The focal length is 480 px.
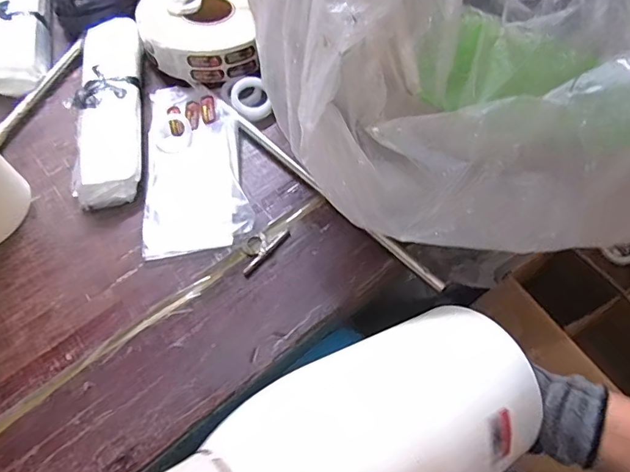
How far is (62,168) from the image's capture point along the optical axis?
64.3cm

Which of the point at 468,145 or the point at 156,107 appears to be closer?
the point at 468,145

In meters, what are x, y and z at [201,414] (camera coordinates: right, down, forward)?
(-0.111, 0.175, 0.481)

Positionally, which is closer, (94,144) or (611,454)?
(611,454)

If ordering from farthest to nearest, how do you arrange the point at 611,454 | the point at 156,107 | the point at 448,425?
the point at 156,107 > the point at 611,454 > the point at 448,425

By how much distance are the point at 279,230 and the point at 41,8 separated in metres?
0.57

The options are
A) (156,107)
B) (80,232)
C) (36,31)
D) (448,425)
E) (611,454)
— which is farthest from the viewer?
(36,31)

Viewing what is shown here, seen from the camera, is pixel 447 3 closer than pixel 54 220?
Yes

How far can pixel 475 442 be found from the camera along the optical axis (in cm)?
32.4

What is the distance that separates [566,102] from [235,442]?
0.34m

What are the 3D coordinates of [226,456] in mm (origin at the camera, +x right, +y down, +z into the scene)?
(-50, 126, 282)

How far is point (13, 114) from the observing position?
67.5 centimetres

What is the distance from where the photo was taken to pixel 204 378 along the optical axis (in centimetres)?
49.8

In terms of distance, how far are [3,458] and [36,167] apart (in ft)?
1.18

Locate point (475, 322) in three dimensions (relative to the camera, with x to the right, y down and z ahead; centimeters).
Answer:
(13.1, 7.0, 39.1)

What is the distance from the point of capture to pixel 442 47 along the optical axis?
0.42m

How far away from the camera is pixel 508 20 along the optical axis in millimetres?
425

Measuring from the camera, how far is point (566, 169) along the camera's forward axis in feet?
1.26

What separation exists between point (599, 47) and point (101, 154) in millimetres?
550

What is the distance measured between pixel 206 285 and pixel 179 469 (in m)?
0.28

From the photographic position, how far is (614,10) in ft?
1.33

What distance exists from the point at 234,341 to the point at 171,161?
0.26m

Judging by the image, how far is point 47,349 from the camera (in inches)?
20.20
